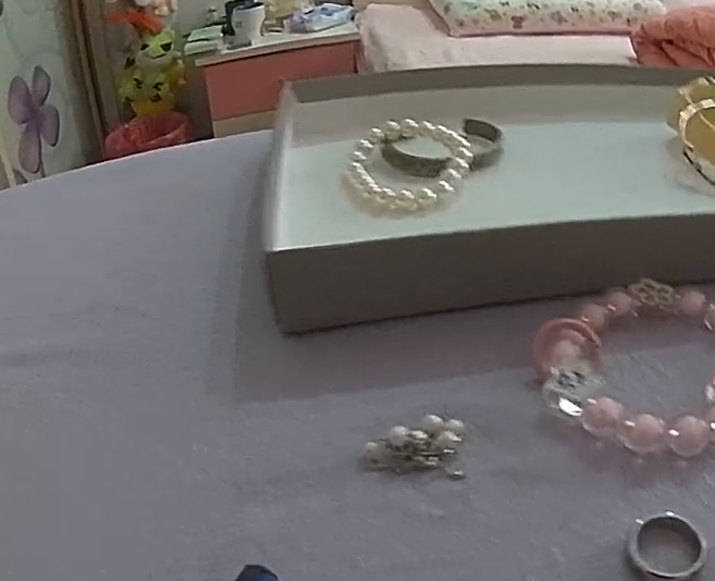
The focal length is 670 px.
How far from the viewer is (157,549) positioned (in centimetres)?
17.6

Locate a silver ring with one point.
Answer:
(666, 548)

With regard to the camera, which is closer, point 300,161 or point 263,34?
point 300,161

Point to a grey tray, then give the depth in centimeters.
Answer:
[606, 279], 24.2 centimeters

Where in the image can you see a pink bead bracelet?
(655, 371)

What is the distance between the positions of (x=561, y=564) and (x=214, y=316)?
0.166m

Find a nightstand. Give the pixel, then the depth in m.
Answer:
[274,66], 1.870 m

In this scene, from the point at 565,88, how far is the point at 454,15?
1.470m

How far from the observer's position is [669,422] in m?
0.180

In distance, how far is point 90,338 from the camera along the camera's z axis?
26.5cm

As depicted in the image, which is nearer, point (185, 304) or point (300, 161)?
point (185, 304)

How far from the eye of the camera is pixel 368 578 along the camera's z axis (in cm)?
16.0

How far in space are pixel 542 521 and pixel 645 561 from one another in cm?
3.0

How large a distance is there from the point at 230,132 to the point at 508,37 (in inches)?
33.08

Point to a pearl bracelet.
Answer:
[405, 170]

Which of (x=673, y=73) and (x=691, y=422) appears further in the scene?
(x=673, y=73)

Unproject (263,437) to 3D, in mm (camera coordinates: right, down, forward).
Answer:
(-30, 45, 207)

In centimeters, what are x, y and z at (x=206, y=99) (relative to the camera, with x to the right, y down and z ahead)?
(-47.8, -57.7, 194.4)

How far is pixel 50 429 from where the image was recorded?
224 millimetres

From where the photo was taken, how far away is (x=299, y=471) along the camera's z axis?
19.4 cm

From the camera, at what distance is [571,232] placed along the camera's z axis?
0.747ft

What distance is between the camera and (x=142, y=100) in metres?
1.991
